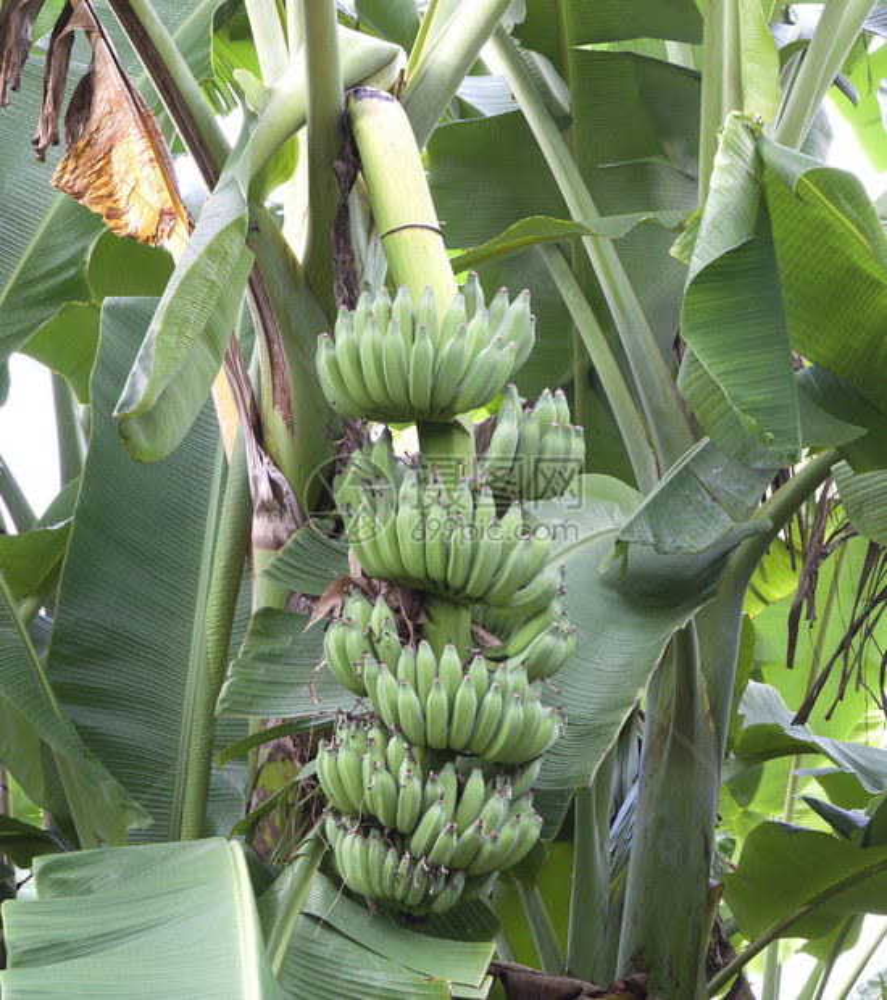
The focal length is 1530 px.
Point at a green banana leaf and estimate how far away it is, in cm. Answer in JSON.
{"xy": [141, 599], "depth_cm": 231.9}
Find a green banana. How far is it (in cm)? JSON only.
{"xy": [397, 370], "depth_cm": 178.7}
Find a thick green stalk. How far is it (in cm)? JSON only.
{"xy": [415, 273], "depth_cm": 184.1}
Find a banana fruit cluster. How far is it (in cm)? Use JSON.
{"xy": [462, 554], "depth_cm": 174.8}
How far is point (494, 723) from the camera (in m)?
1.752
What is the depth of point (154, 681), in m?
2.272
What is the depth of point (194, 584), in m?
2.348
